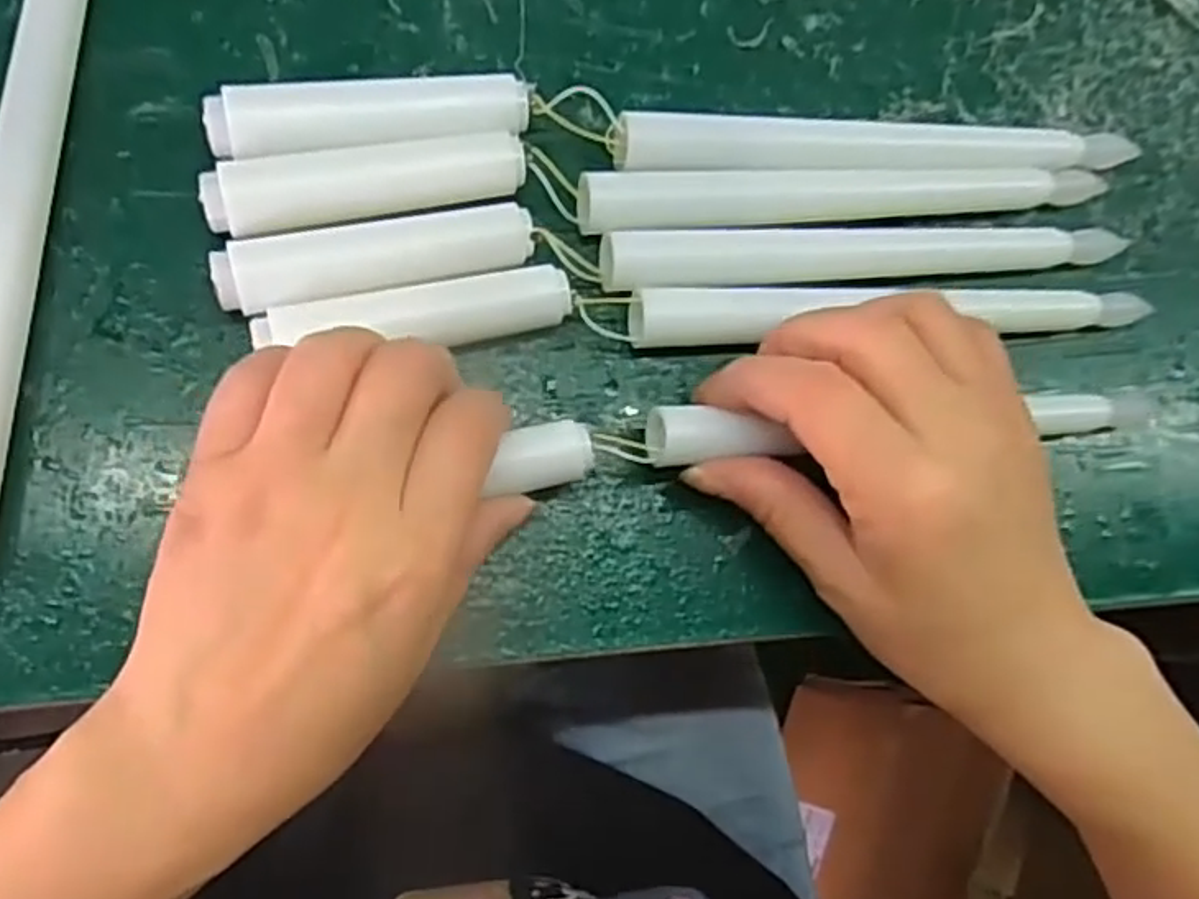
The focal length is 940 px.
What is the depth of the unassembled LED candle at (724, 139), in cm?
27.5
